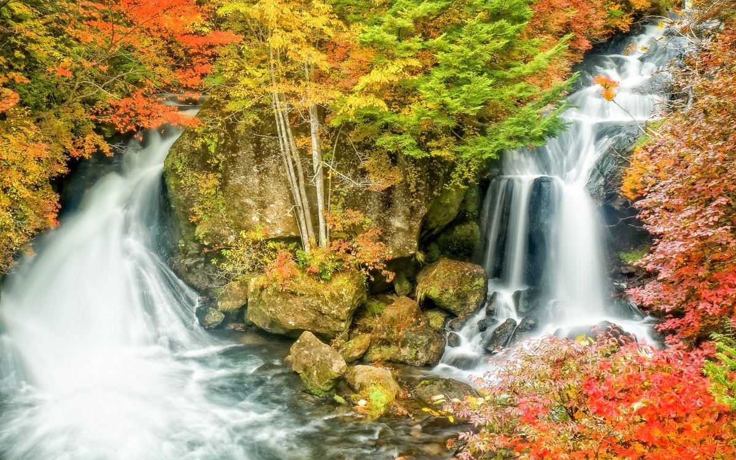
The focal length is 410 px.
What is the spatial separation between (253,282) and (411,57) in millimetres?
7127

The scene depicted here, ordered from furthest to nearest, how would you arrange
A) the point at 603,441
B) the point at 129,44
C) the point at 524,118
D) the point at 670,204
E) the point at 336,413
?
the point at 129,44 → the point at 524,118 → the point at 336,413 → the point at 670,204 → the point at 603,441

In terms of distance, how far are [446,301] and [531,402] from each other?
7427 mm

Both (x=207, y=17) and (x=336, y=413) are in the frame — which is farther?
(x=207, y=17)

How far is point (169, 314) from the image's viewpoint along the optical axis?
451 inches

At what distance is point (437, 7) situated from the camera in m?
9.86

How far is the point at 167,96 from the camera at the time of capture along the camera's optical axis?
1546 cm

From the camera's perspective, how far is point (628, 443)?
12.4 ft

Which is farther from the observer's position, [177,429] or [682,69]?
[682,69]

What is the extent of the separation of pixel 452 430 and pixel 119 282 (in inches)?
388

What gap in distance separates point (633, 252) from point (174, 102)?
16077 millimetres

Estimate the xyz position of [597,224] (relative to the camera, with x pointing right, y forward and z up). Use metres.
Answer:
(6.59, 12.63, 0.11)

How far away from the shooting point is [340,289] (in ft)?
35.2

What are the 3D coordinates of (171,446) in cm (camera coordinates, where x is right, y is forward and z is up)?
(-379, 740, -416)

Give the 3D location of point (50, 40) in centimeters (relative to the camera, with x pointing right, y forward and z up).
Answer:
(-767, 960, 455)

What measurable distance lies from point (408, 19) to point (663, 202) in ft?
21.4

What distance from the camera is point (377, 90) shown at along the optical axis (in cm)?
1094

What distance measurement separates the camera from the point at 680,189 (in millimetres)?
7055

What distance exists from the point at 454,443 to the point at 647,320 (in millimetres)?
6743

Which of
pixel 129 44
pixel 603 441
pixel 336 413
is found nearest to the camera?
pixel 603 441

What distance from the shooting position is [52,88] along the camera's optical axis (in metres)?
10.6

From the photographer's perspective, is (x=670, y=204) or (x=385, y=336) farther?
(x=385, y=336)

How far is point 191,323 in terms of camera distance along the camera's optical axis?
37.7 ft
